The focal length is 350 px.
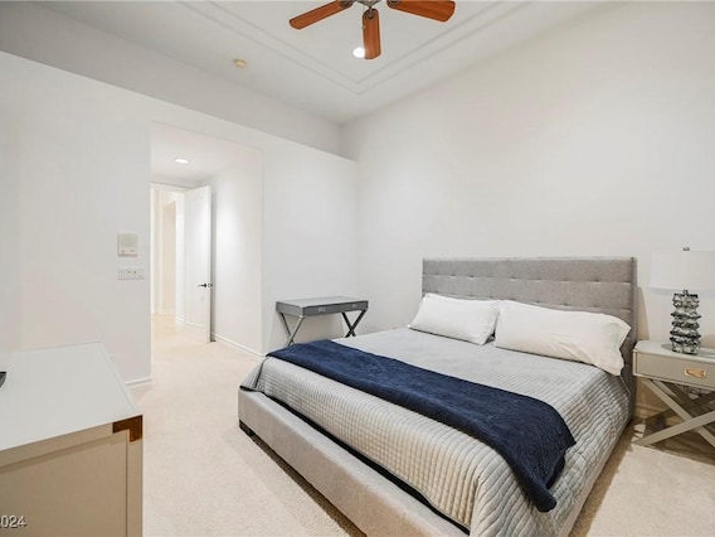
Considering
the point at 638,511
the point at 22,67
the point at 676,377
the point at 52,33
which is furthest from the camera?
the point at 52,33

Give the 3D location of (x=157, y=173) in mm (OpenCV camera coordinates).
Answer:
(-2839, -1353, 4938)

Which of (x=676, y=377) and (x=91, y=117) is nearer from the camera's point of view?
(x=676, y=377)

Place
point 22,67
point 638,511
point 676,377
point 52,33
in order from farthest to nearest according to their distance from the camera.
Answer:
point 52,33 → point 22,67 → point 676,377 → point 638,511

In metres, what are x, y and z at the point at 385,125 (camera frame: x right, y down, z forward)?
(0.36, -1.81, 4.38)

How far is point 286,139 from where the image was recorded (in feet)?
14.3

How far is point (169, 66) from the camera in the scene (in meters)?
3.51

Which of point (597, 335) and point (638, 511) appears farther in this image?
point (597, 335)

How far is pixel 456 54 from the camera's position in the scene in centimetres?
328

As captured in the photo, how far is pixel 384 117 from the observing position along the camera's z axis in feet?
14.4

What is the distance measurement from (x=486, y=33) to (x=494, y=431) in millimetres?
3174

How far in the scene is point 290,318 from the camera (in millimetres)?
4156

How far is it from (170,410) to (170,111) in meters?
2.57

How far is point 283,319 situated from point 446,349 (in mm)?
2180

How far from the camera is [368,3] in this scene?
2.21m

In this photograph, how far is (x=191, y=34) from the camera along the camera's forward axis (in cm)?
311

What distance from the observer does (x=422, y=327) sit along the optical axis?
312 centimetres

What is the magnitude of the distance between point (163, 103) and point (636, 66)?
12.6 ft

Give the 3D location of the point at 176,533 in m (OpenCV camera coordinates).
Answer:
(-0.78, 1.15, 1.51)

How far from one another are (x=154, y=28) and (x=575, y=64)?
3.61 m

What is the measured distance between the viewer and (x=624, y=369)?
8.08 ft

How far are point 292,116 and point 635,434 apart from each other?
4644 mm
